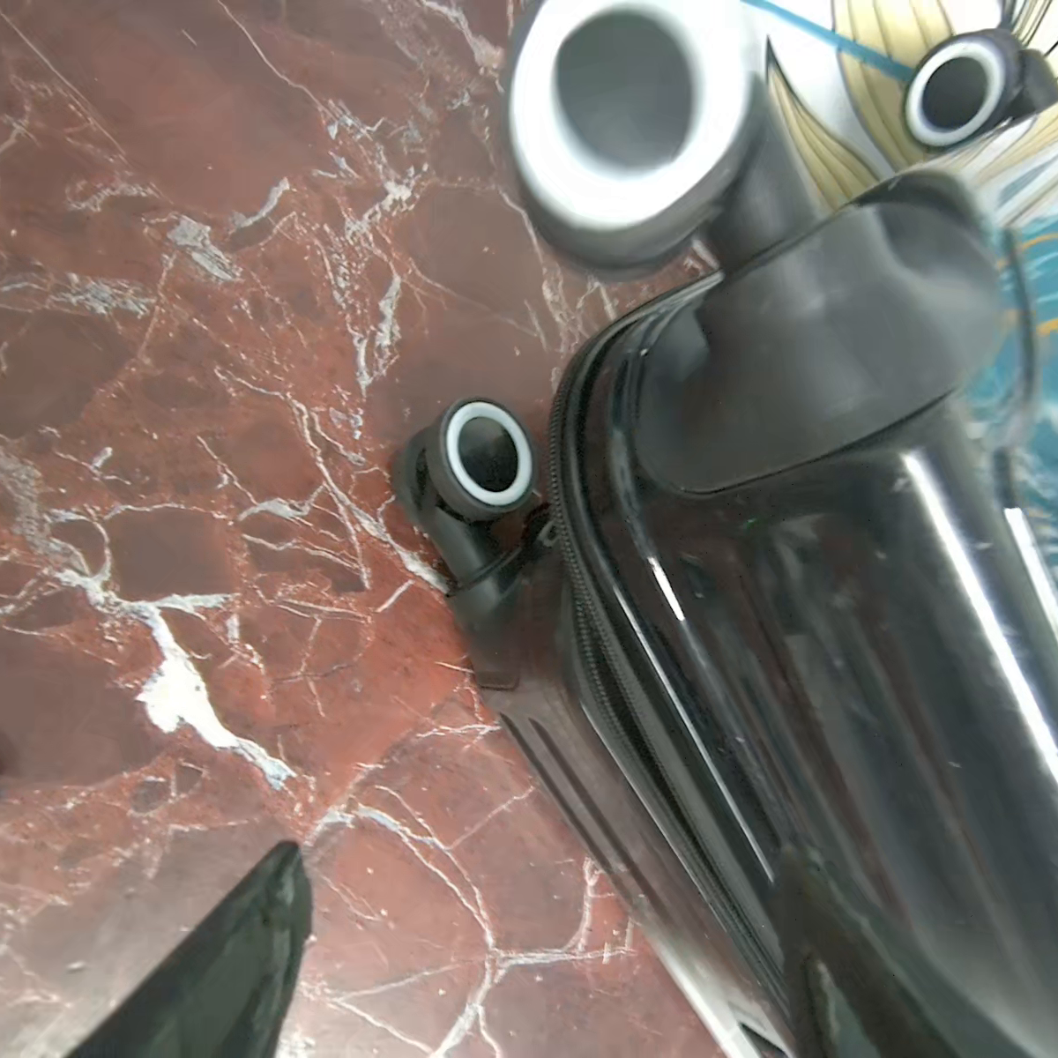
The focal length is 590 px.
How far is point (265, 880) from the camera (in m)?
0.08
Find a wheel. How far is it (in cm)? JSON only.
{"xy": [480, 457], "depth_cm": 27.5}
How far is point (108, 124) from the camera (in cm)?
25.7
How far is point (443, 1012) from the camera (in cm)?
26.6
